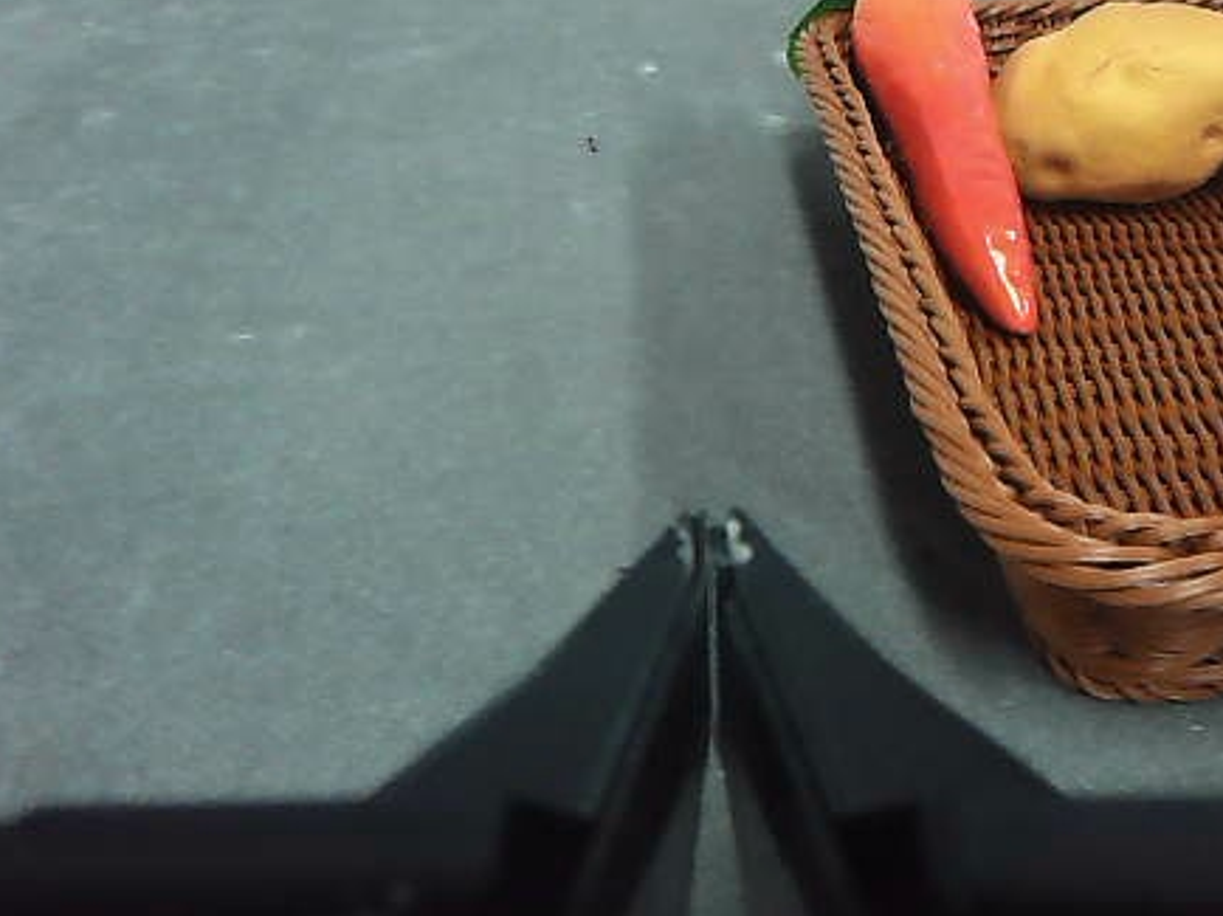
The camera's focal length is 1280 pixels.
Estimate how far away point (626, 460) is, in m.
0.34
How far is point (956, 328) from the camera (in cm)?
28.3
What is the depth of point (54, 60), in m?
0.60
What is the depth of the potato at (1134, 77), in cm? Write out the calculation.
Real size: about 6.5 cm
Edges: (1134, 4), (1134, 201)
Size in the image = 201 - 4 = 197 px
Distance from the camera = focal length * real size / size in the image = 1280 * 6.5 / 197 = 42.2 cm
